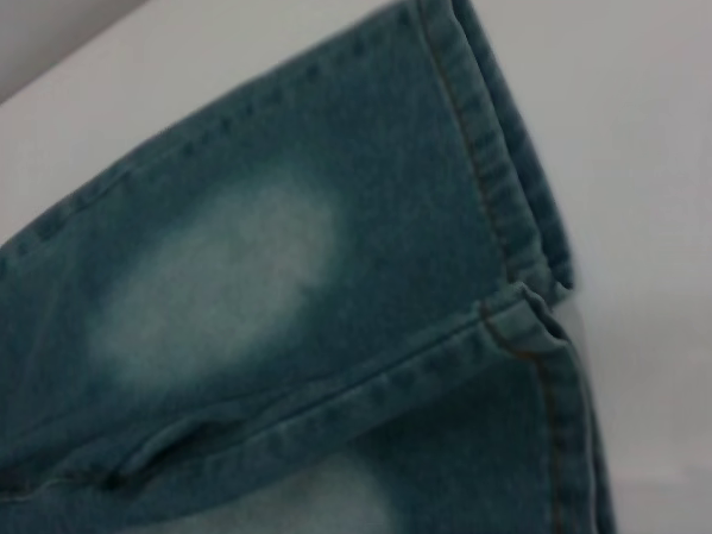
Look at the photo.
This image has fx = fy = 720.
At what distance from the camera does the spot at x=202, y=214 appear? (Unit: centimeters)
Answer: 39.5 cm
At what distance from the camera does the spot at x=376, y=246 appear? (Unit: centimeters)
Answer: 31.9 cm
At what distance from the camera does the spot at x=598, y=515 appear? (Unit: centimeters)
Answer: 23.3 cm
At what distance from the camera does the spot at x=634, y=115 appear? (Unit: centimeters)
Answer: 26.8 cm
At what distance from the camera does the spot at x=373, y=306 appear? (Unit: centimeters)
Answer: 30.9 cm
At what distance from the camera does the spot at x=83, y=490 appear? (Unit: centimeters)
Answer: 33.7 cm
